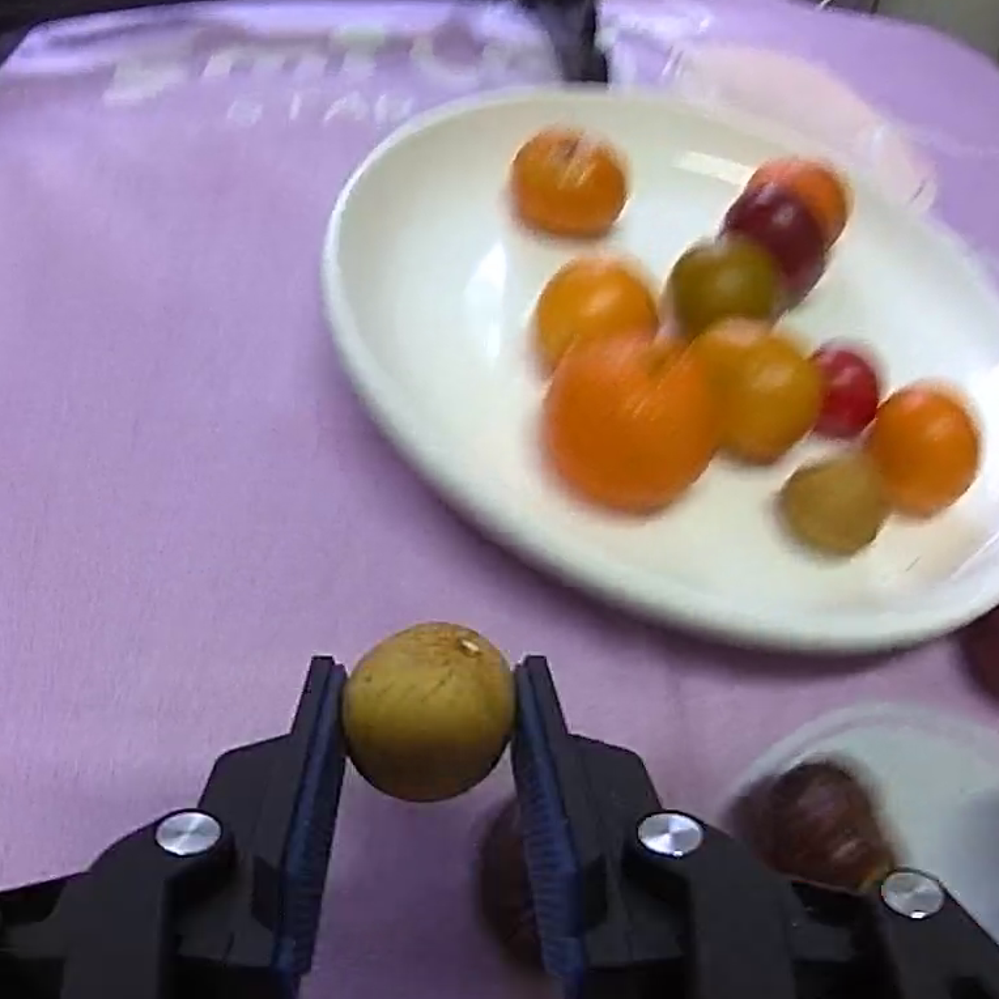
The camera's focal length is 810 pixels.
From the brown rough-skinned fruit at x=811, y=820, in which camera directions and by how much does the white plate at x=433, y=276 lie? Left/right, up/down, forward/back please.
Left 8 centimetres / up 14 centimetres / forward 12 centimetres
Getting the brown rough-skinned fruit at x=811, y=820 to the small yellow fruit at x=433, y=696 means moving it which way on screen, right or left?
Left
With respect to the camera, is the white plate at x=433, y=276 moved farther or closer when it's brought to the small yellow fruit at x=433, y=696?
Closer
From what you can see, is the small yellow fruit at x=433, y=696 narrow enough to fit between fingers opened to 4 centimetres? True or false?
True
